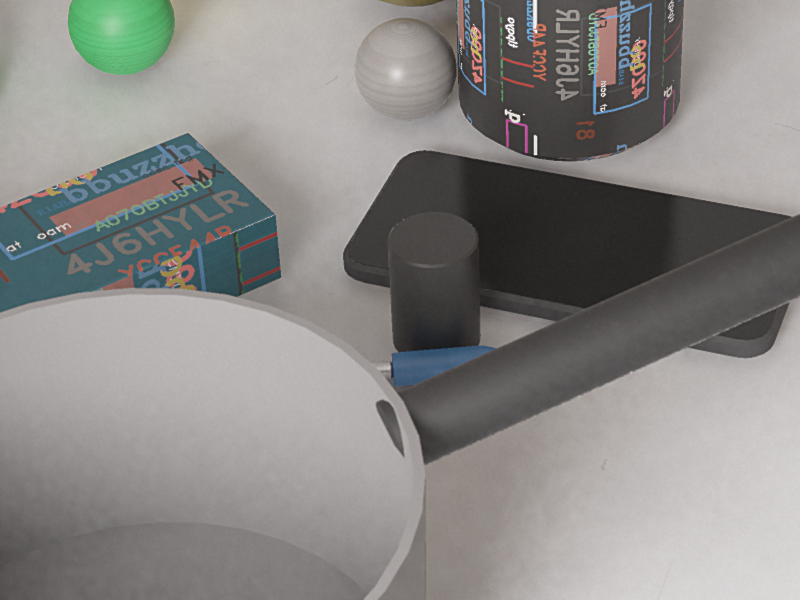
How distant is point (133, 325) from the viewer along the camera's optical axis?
2.313 feet

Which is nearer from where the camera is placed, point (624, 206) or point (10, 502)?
point (10, 502)

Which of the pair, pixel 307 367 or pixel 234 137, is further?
pixel 234 137

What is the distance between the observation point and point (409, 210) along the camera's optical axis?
86.9 centimetres

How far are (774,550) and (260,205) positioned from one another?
0.22 m

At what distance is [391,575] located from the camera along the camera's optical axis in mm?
605

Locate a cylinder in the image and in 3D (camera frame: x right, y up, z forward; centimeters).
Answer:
[434, 282], at (1.1, 0.6, 78.9)

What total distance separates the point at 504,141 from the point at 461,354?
0.13 metres

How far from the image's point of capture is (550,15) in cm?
85.5

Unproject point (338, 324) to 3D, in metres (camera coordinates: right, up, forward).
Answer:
(-0.022, -0.009, 0.832)

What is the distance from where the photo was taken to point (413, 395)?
0.66 metres

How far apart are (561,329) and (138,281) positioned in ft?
0.67

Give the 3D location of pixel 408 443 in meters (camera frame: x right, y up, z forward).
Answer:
(0.002, -0.039, 0.644)

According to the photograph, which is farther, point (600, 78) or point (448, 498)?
point (600, 78)

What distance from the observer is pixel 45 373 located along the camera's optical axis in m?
0.71

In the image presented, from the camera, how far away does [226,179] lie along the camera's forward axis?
0.85m

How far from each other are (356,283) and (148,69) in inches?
6.58

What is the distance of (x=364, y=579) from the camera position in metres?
0.72
